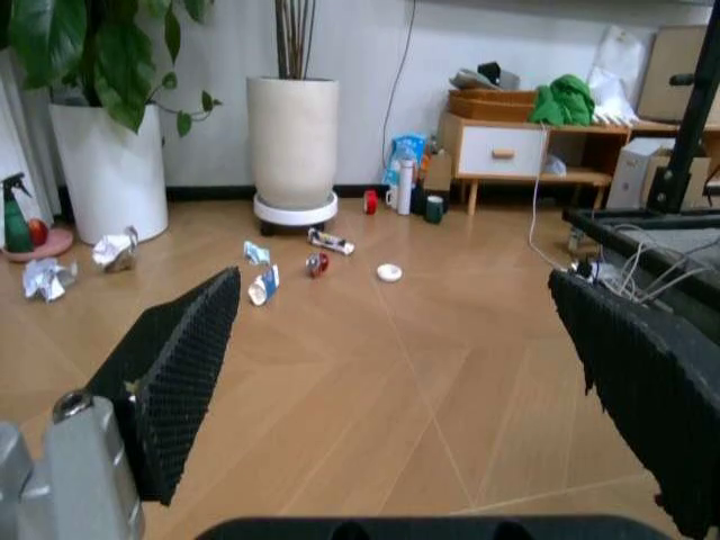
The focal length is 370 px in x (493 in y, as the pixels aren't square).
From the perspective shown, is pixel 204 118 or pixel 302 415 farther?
pixel 204 118

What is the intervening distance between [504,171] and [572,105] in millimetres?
469

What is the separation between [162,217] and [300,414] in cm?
113.8

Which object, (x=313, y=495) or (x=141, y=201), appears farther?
(x=141, y=201)

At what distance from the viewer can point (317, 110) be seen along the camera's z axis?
1.46m

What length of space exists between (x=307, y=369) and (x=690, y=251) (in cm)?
151.5

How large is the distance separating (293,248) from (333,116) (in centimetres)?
45.4

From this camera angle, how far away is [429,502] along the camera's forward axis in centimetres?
68.5

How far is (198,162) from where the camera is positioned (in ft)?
6.30

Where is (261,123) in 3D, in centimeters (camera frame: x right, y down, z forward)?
(-38.6, -45.2, 147.5)

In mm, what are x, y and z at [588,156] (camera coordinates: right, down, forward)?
(1450, -529, 2219)

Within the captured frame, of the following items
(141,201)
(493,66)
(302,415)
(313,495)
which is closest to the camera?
(313,495)

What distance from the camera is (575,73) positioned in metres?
2.18

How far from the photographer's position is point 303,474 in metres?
0.72

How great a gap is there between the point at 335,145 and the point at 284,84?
0.31 m

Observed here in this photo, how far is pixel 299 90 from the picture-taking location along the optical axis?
4.617ft

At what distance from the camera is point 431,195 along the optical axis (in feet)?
6.32

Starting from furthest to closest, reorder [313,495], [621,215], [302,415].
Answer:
[621,215]
[302,415]
[313,495]

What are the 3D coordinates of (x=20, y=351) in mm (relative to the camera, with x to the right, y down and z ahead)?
(-885, 161, 941)

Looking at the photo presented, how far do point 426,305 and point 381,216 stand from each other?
74.5cm

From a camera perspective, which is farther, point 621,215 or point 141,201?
point 621,215

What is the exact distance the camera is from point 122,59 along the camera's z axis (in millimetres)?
1233

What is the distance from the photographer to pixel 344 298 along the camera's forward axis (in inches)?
48.83
